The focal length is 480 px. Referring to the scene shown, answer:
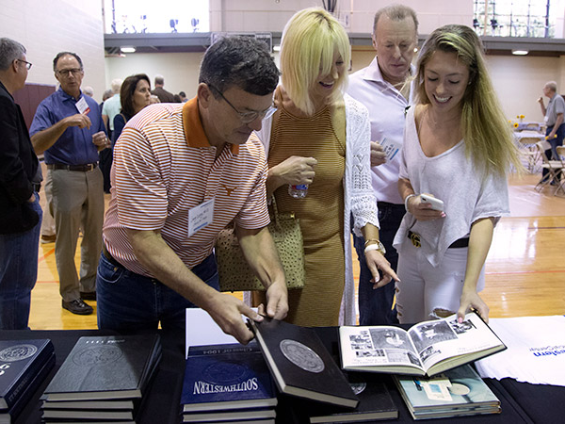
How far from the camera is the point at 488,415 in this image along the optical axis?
102cm

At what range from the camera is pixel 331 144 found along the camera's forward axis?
163cm

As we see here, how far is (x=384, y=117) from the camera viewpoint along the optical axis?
208cm

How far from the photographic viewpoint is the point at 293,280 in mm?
1547

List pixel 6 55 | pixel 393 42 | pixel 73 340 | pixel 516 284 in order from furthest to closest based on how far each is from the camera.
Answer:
pixel 516 284 > pixel 6 55 > pixel 393 42 > pixel 73 340

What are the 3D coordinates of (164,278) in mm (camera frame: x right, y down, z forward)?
(-291, 164, 1196)

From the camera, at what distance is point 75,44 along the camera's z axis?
1278cm

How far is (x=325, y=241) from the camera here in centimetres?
167

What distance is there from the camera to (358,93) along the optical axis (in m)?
2.12

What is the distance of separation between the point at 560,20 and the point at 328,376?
20808mm

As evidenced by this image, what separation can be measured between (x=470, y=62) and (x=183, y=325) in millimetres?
1197

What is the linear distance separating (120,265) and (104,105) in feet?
19.5

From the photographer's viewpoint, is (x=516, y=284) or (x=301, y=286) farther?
(x=516, y=284)

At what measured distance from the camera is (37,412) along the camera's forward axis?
3.39ft

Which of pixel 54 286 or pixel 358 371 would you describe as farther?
pixel 54 286

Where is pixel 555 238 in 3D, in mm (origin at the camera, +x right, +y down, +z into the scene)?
(3022, 298, 5214)

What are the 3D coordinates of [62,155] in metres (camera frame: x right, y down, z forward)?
(-1.55, -0.40, 3.46)

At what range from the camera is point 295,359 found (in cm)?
102

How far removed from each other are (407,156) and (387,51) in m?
0.64

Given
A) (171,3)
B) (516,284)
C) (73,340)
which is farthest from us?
(171,3)

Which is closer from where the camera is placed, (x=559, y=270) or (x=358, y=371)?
(x=358, y=371)

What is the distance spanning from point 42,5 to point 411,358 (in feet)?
40.4

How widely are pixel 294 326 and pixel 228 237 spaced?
457 mm
